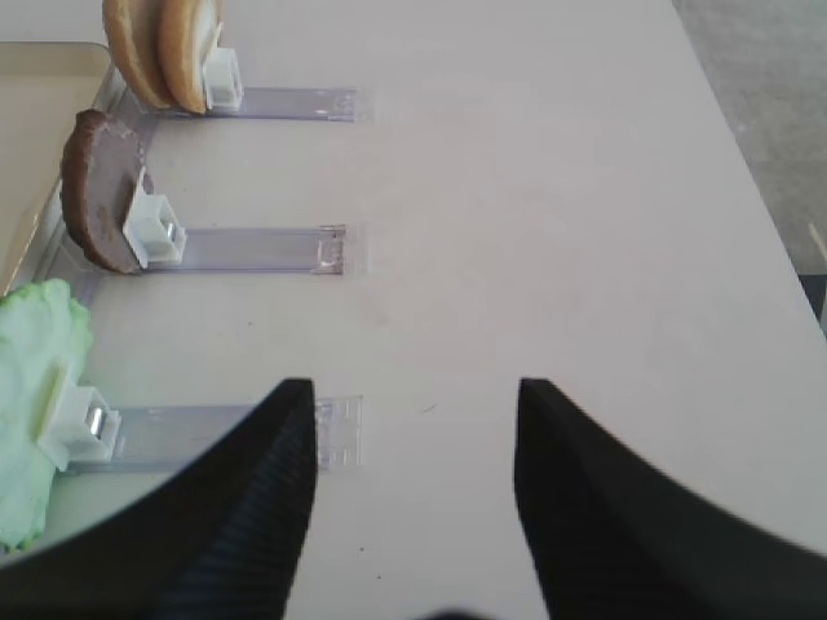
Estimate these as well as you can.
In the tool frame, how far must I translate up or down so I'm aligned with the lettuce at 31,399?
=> 0.077 metres down
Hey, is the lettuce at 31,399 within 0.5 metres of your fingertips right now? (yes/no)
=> Yes
